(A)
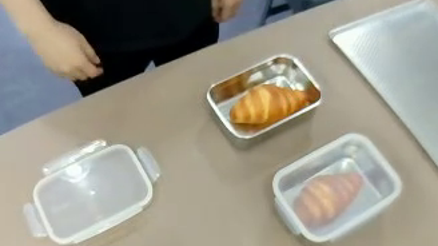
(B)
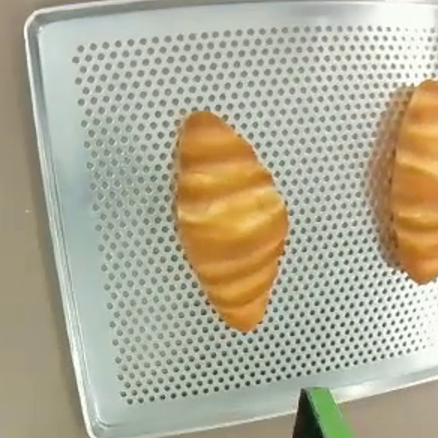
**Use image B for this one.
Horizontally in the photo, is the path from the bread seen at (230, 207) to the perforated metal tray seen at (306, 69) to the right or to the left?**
Right

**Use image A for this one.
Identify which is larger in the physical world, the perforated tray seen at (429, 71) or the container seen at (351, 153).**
The perforated tray

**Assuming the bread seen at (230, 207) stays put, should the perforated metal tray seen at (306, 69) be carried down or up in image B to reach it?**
Down

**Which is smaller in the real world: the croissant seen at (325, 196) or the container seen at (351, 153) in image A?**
The croissant

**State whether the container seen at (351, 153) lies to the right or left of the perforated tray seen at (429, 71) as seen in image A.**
Left

